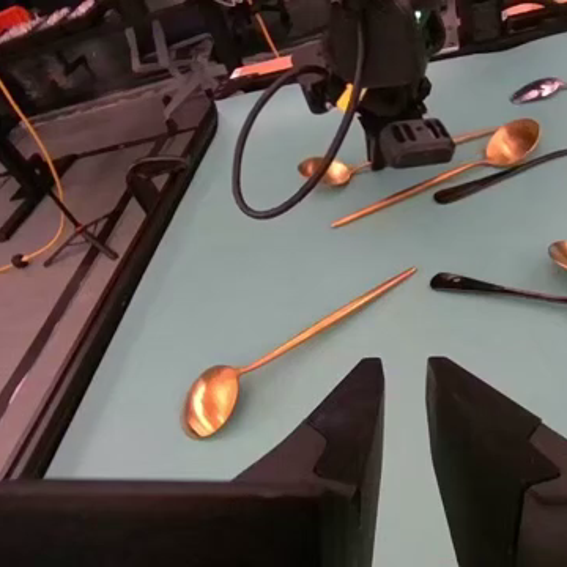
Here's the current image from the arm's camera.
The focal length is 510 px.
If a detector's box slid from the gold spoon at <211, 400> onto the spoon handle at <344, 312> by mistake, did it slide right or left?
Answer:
right
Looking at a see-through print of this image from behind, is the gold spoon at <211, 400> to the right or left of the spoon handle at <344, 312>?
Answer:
right
